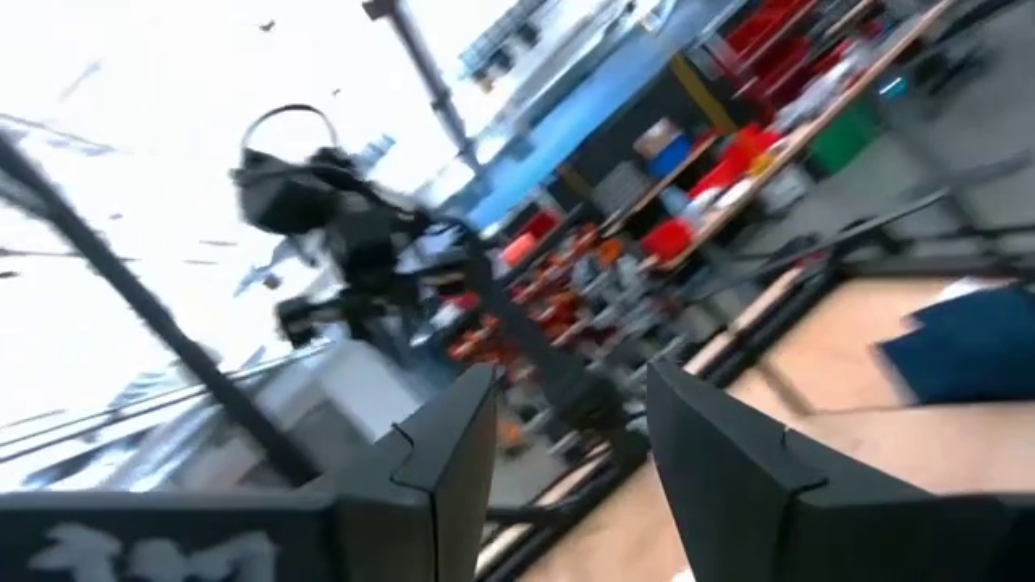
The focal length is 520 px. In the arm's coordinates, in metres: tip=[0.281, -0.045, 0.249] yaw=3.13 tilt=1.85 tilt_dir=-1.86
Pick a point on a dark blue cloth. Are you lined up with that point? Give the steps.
Dark blue cloth: at (961, 361)
Spot straight below the gripper: below the picture
Offset right in the picture ≈ 0.184 m
Offset up in the picture ≈ 0.219 m
Picture right, in the arm's axes = (cos(yaw), sin(yaw)) = (cos(3.13), sin(3.13)) = (-1.000, 0.012)
Picture up, in the arm's axes = (-sin(yaw), cos(yaw)) = (-0.012, -1.000)
Move = offset right × picture right + offset up × picture up = 0.184 × (-1.000, 0.012) + 0.219 × (-0.012, -1.000) = (-0.187, -0.217) m
New position = tip + move = (0.281, -0.045) + (-0.187, -0.217) = (0.094, -0.262) m
Distance to move = √((-0.187)² + (-0.217)²) = 0.286 m
Lined up (within 0.02 m)? 0.286 ≥ 0.02, so no
